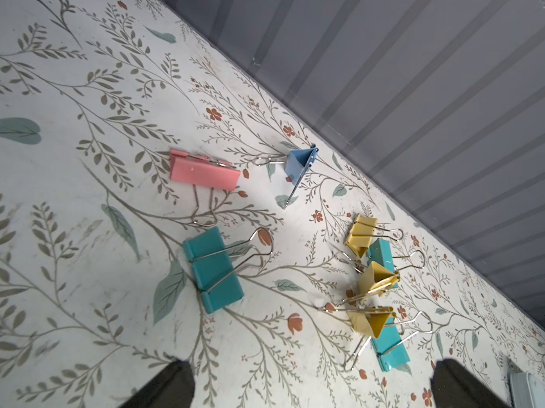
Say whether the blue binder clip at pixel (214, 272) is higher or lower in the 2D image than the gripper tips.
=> Higher
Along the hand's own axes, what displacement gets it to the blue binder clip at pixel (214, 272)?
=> 0.065 m to the left, 0.021 m down and 0.085 m forward
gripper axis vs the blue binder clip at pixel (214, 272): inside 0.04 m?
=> No
